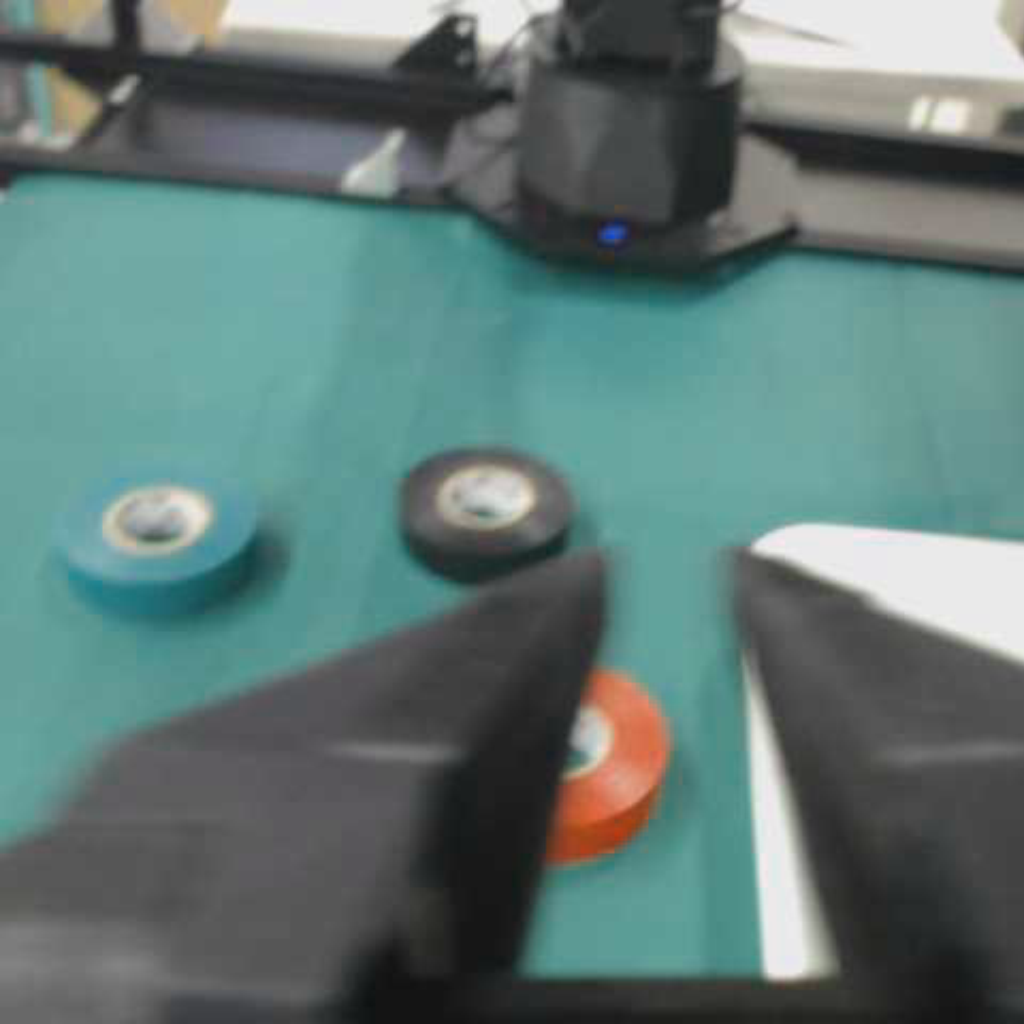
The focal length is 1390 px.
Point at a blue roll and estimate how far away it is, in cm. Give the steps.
Pixel: (154, 542)
Endpoints: (56, 542), (252, 542)
Apparent size = 252 - 56 = 196 px
Actual size ≈ 6.9 cm
Distance = focal length · actual size / apparent size = 1390 · 6.9 / 196 = 48.9 cm
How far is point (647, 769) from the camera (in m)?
0.402
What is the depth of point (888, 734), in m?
0.088
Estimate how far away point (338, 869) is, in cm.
7.4
